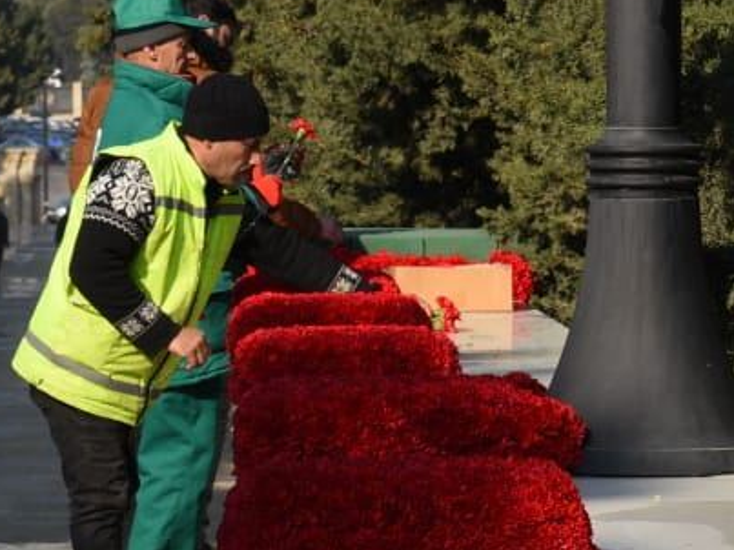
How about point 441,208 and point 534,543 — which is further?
point 441,208

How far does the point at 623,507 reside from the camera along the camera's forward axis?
8.23m

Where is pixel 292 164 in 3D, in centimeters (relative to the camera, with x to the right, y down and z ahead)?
(-34, -50, 1231)

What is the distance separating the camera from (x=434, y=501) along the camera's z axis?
6243mm

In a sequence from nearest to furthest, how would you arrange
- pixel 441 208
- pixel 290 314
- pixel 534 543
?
pixel 534 543 < pixel 290 314 < pixel 441 208

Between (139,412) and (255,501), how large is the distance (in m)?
1.39

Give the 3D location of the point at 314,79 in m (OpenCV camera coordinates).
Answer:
(-0.44, -1.65, 23.14)

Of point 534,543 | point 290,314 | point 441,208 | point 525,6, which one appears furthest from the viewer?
point 441,208

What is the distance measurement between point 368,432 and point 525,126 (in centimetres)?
1145

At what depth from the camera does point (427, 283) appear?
16100 millimetres

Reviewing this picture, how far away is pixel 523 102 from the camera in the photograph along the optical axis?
1846 cm

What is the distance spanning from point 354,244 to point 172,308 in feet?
21.2

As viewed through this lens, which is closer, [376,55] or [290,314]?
[290,314]

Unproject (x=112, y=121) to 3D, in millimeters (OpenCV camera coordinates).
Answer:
(-760, -459, 8199)

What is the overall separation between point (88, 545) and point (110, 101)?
158 centimetres

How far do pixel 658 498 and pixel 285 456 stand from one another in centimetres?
172

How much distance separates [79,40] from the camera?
3801 cm

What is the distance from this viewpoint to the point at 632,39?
8.82 m

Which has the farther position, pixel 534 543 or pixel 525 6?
pixel 525 6

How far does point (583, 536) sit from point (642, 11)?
9.31 ft

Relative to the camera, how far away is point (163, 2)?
8.31m

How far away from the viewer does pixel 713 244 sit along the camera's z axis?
13.6m

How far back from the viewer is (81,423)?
24.6ft
